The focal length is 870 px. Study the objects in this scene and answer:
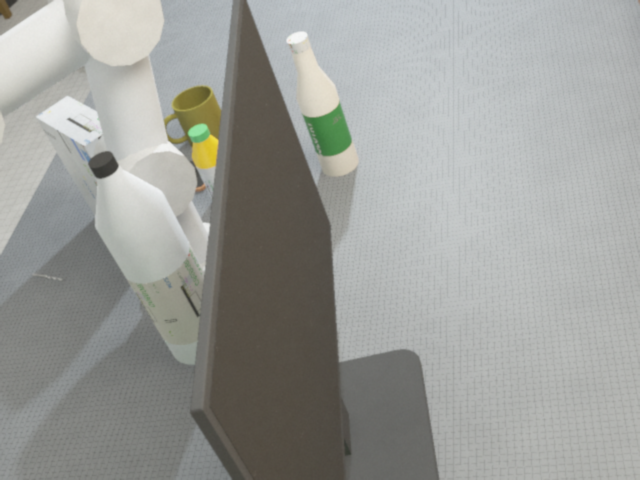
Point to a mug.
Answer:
(196, 114)

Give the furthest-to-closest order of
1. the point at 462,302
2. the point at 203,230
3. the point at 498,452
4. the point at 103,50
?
the point at 203,230 > the point at 462,302 > the point at 103,50 > the point at 498,452

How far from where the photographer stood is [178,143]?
1523 mm

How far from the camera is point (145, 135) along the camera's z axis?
109.5cm

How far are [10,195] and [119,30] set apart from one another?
228.5cm

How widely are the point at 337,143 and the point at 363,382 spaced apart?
429mm

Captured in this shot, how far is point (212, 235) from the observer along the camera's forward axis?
61.0 cm

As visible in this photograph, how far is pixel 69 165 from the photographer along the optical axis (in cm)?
136.6

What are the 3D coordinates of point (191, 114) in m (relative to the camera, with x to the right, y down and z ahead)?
(-0.218, -0.213, 1.474)

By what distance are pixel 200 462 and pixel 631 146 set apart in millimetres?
720

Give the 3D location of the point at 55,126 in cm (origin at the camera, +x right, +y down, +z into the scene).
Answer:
(-39.3, -16.9, 128.9)

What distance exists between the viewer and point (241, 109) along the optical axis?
0.78 meters

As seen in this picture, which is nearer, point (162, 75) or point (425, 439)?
point (425, 439)

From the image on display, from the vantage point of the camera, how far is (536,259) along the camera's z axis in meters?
1.10

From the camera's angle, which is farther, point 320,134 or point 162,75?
point 162,75

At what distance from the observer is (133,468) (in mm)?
1040

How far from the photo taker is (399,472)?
3.015 feet

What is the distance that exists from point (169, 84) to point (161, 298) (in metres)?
0.79
